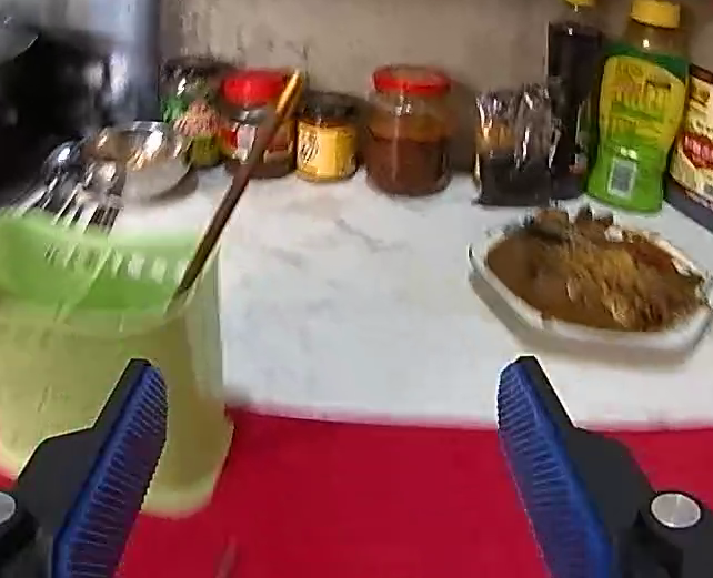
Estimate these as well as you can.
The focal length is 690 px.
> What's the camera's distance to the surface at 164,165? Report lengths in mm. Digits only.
684
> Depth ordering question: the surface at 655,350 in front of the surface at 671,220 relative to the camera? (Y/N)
Y
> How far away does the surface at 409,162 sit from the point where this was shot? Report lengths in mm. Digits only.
722
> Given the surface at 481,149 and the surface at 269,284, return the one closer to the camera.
surface at 269,284
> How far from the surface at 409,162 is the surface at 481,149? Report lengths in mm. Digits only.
81
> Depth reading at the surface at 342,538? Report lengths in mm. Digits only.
357
